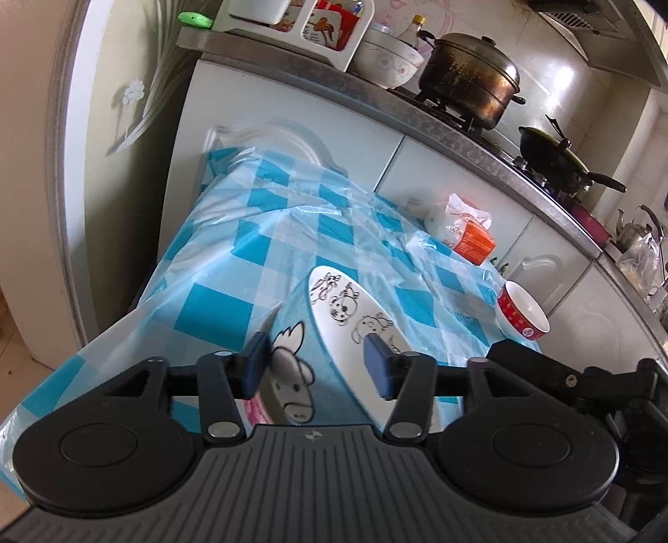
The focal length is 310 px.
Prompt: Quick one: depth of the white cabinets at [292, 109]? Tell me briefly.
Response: Its depth is about 0.470 m.

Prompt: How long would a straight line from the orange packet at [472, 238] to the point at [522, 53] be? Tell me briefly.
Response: ~0.807 m

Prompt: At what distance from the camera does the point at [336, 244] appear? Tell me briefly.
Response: The depth is 0.381 m.

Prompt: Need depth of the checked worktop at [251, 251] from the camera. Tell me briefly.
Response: Estimated at 0.292 m.

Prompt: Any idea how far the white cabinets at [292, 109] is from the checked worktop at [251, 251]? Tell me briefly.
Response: The distance is about 0.307 m.

